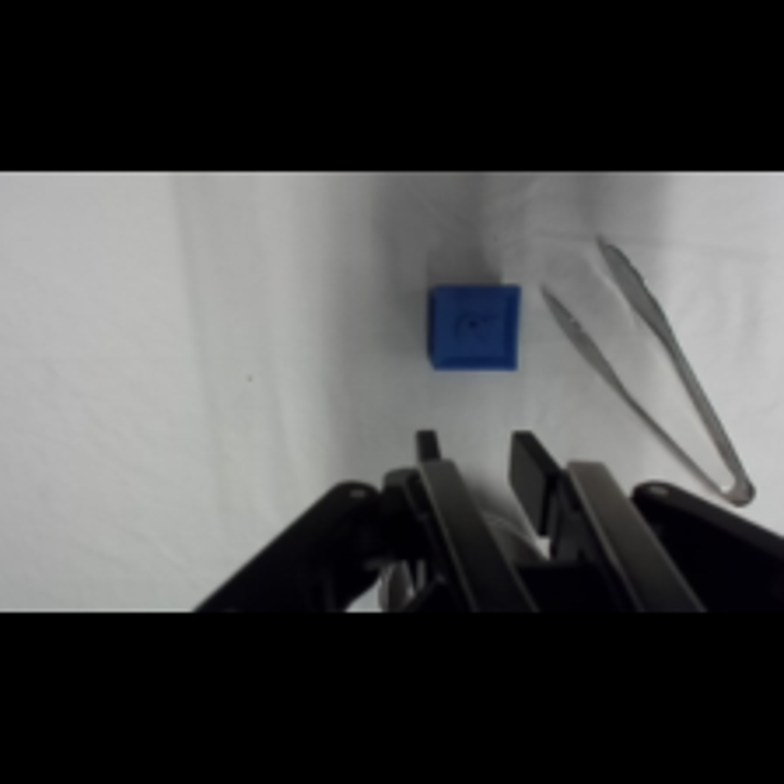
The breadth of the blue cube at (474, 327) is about 6 cm.
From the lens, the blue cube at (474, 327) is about 28 cm away.
